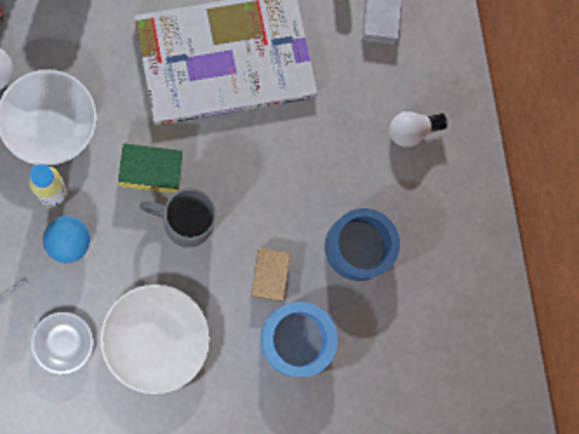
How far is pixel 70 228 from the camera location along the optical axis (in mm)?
1257

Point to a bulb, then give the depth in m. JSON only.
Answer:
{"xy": [416, 127], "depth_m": 1.362}

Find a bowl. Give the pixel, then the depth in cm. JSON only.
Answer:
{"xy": [46, 117], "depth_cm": 133.8}

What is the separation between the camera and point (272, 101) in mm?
1372

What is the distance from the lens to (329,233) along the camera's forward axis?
1.342 meters

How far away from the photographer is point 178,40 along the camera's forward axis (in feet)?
4.489

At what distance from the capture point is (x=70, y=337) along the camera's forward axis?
1.291 metres

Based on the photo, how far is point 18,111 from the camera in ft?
4.356

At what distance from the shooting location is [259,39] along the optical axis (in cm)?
138.6

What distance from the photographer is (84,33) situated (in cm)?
137.1
